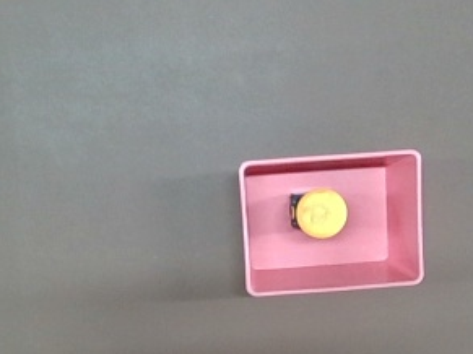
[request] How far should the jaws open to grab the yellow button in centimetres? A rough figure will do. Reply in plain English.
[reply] The yellow button measures 4 cm across.
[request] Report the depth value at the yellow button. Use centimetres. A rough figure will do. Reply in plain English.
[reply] The yellow button sits 49 cm from the camera.
